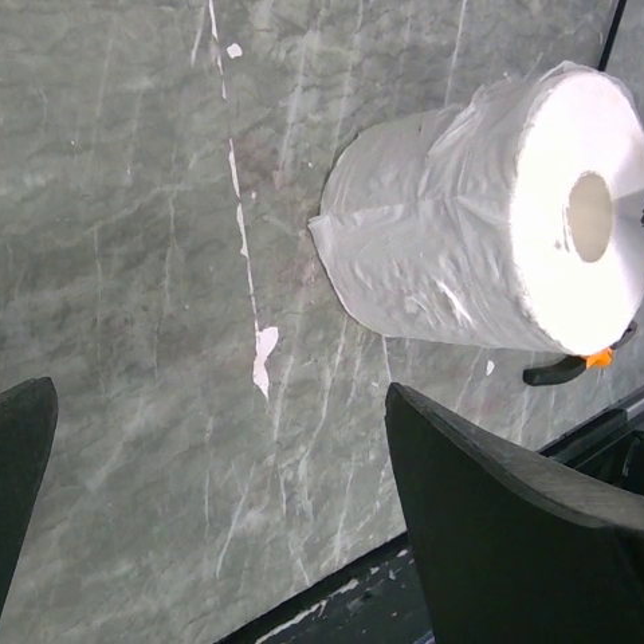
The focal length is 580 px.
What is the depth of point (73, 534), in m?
0.22
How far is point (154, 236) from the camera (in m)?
0.23
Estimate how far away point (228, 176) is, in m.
0.25
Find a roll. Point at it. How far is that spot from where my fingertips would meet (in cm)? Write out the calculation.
Where the fingertips would meet: pixel (217, 394), depth ≈ 14.9 cm
Roll: pixel (479, 216), depth ≈ 20.4 cm
Forward = object depth - fingertip depth = 20.4 - 14.9 = 5.5 cm
Right of the fingertips ≈ 9.0 cm
Down from the fingertips ≈ -5.6 cm
Straight-line distance = √(forward² + right² + down²) = √(5.5² + 9.0² + (-5.6)²) = 11.9 cm
